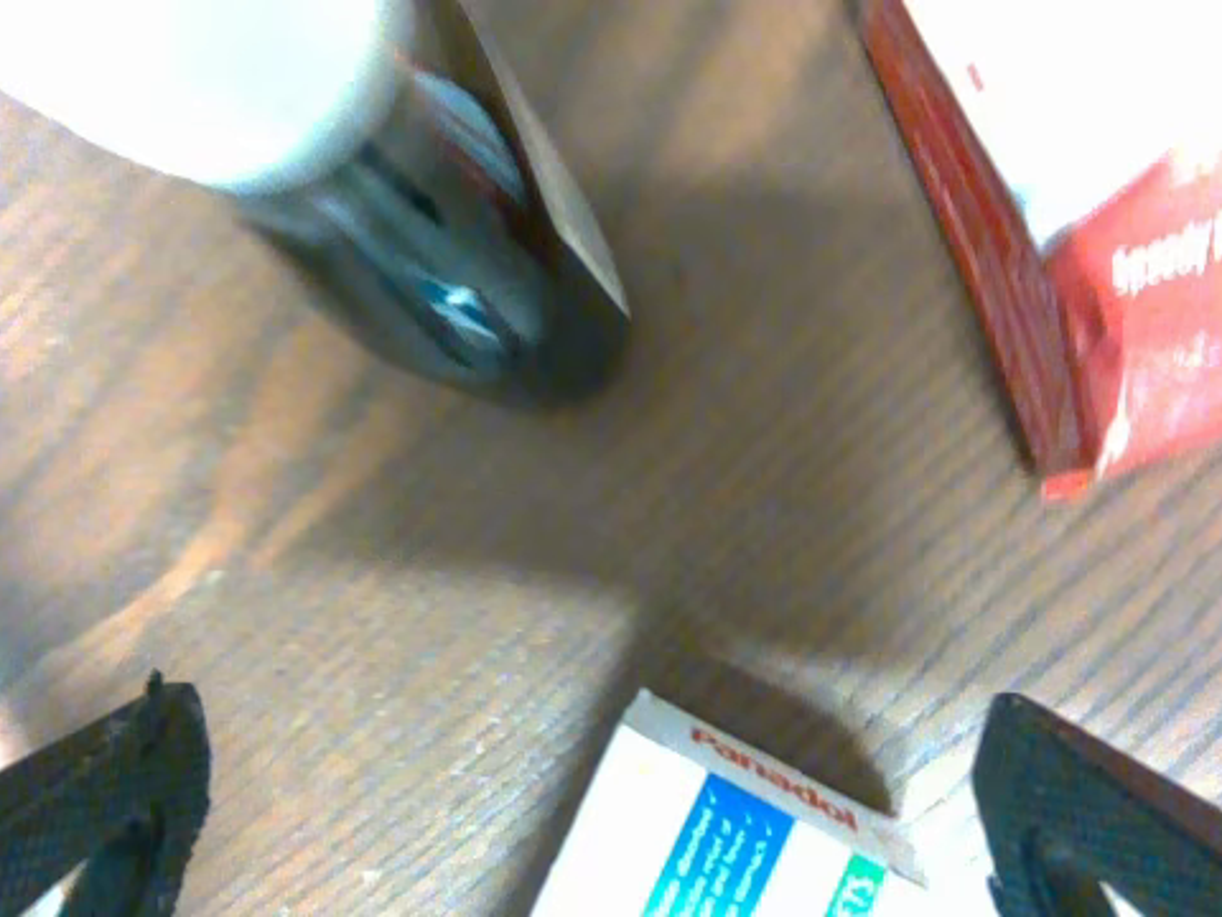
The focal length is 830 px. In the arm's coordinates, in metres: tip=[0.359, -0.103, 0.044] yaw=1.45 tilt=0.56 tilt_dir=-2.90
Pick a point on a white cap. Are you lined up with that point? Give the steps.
White cap: pixel (202, 72)
Going straight down, the gripper lands at: (647, 690)
Offset right in the image ≈ -0.017 m
Offset up in the image ≈ 0.056 m
Image right, in the arm's axes = (cos(yaw), sin(yaw)) = (cos(1.45), sin(1.45)) = (0.121, 0.993)
Image up, in the arm's axes = (-sin(yaw), cos(yaw)) = (-0.993, 0.121)
Move = offset right * image right + offset up * image up = -0.017 * (0.121, 0.993) + 0.056 * (-0.993, 0.121) = (-0.058, -0.010) m
Goal = tip + move = (0.359, -0.103) + (-0.058, -0.010) = (0.301, -0.113) m
Length of the move = sqrt((-0.058)^2 + (-0.010)^2) = 0.059 m
Lined up (within 0.02 m)? 0.059 >= 0.02, so no
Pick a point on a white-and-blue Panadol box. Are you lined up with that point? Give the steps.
White-and-blue Panadol box: pixel (765, 836)
Going straight down, the gripper lands at: (647, 690)
Offset right in the image ≈ 0.018 m
Offset up in the image ≈ -0.018 m
Image right, in the arm's axes = (cos(yaw), sin(yaw)) = (cos(1.45), sin(1.45)) = (0.121, 0.993)
Image up, in the arm's axes = (-sin(yaw), cos(yaw)) = (-0.993, 0.121)
Move = offset right * image right + offset up * image up = 0.018 * (0.121, 0.993) + (-0.018) * (-0.993, 0.121) = (0.020, 0.016) m
Goal = tip + move = (0.359, -0.103) + (0.020, 0.016) = (0.379, -0.087) m
Length of the move = sqrt(0.020^2 + 0.016^2) = 0.026 m
Lined up (within 0.02 m)? 0.026 >= 0.02, so no
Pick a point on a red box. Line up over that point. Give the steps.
Red box: pixel (1108, 230)
Going straight down, the gripper lands at: (647, 690)
Offset right in the image ≈ 0.064 m
Offset up in the image ≈ 0.066 m
Image right, in the arm's axes = (cos(yaw), sin(yaw)) = (cos(1.45), sin(1.45)) = (0.121, 0.993)
Image up, in the arm's axes = (-sin(yaw), cos(yaw)) = (-0.993, 0.121)
Move = offset right * image right + offset up * image up = 0.064 * (0.121, 0.993) + 0.066 * (-0.993, 0.121) = (-0.058, 0.072) m
Goal = tip + move = (0.359, -0.103) + (-0.058, 0.072) = (0.301, -0.031) m
Length of the move = sqrt((-0.058)^2 + 0.072^2) = 0.092 m
Lined up already (within 0.02 m)? 0.092 >= 0.02, so no
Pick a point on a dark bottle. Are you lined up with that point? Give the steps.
Dark bottle: pixel (451, 255)
Going straight down, the gripper lands at: (647, 690)
Offset right in the image ≈ -0.012 m
Offset up in the image ≈ 0.055 m
Image right, in the arm's axes = (cos(yaw), sin(yaw)) = (cos(1.45), sin(1.45)) = (0.121, 0.993)
Image up, in the arm's axes = (-sin(yaw), cos(yaw)) = (-0.993, 0.121)
Move = offset right * image right + offset up * image up = -0.012 * (0.121, 0.993) + 0.055 * (-0.993, 0.121) = (-0.056, -0.005) m
Goal = tip + move = (0.359, -0.103) + (-0.056, -0.005) = (0.303, -0.108) m
Length of the move = sqrt((-0.056)^2 + (-0.005)^2) = 0.056 m
Lined up (within 0.02 m)? 0.056 >= 0.02, so no
